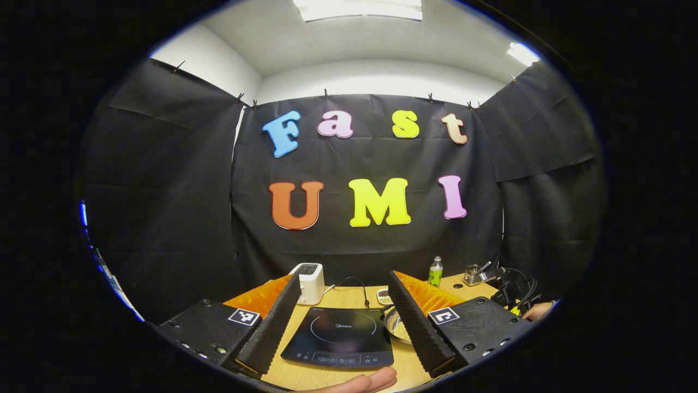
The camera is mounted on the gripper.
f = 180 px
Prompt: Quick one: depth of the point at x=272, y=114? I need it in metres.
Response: Roughly 1.050 metres.

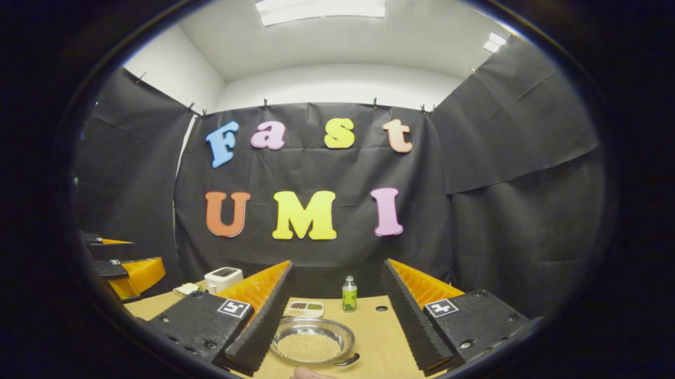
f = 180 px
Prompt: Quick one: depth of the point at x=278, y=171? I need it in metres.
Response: Roughly 1.092 metres.

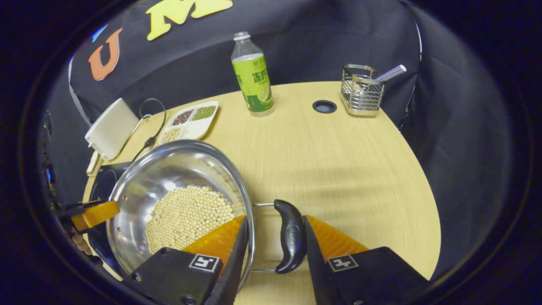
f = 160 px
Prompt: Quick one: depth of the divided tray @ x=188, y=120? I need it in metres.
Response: Roughly 0.378 metres.

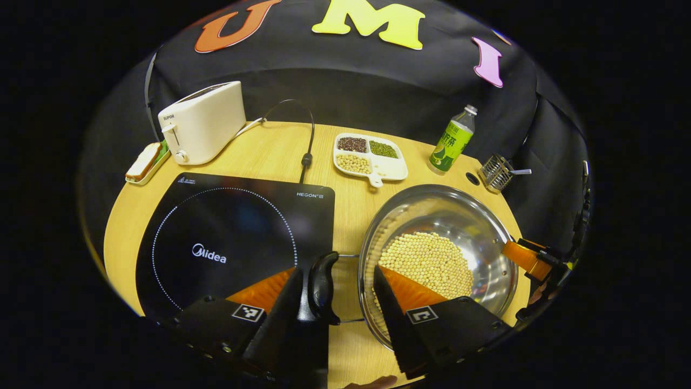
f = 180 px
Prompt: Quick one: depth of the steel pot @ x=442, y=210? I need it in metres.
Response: Roughly 0.220 metres.

